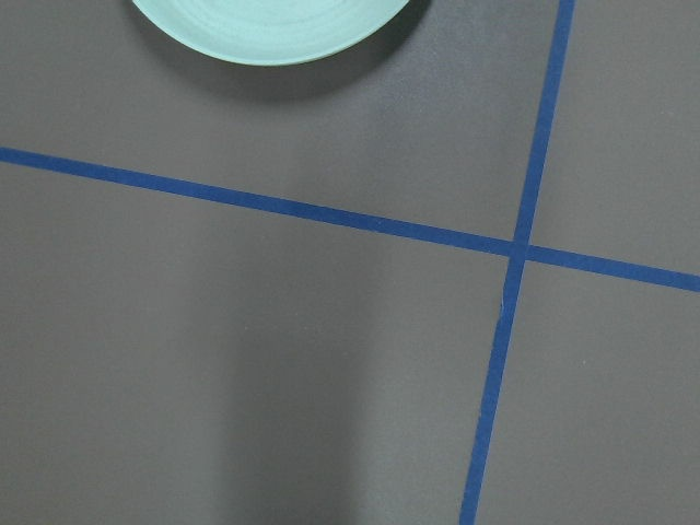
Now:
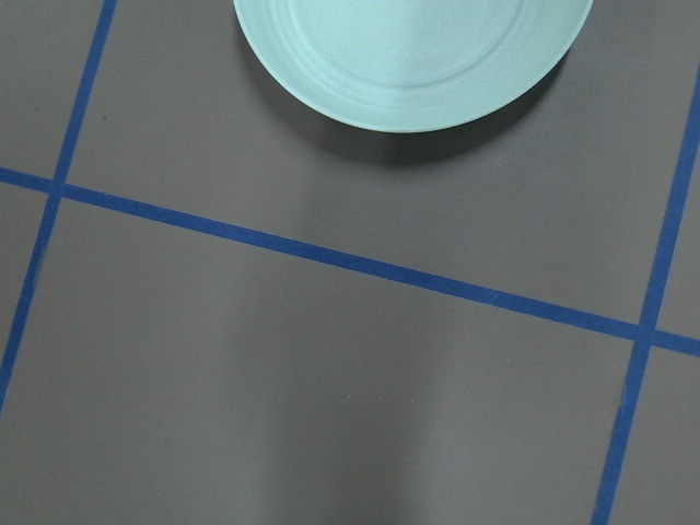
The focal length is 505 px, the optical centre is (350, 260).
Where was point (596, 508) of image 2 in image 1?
[481, 415]
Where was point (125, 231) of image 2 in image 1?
[18, 181]
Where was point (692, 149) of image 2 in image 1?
[557, 72]
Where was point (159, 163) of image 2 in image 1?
[48, 112]
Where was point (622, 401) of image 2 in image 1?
[501, 314]
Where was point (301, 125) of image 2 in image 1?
[186, 67]
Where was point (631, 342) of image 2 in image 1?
[507, 258]
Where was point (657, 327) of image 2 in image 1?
[530, 242]
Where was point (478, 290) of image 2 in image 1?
[363, 218]
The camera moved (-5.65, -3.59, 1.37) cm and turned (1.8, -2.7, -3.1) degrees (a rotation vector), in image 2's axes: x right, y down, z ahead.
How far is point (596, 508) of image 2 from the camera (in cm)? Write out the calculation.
Match in image 1: (481, 415)
Lens distortion: small
With the camera's turn undone = (481, 415) rotated by (-1.8, 2.7, 3.1) degrees = (499, 442)
Parallax in x = 499 - 596 = -97 px
Pixels from centre = 499 - 350 = 149 px
Depth = (focal length * move right - pixels from centre * move ahead) / parallax = (505 * (-5.65) - 149 * 1.37) / (-97) = (-2853.25 - 204.13) / (-97) = -3057.38 / (-97) = 31.5 cm
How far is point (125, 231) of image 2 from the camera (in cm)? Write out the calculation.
Match in image 1: (18, 181)
Lens distortion: small
With the camera's turn undone = (18, 181) rotated by (-1.8, 2.7, 3.1) degrees = (57, 183)
Parallax in x = 57 - 125 = -68 px
Pixels from centre = 57 - 350 = -293 px
Depth = (focal length * move right - pixels from centre * move ahead) / parallax = (505 * (-5.65) - (-293) * 1.37) / (-68) = (-2853.25 - (-401.41)) / (-68) = -2451.84 / (-68) = 36.1 cm
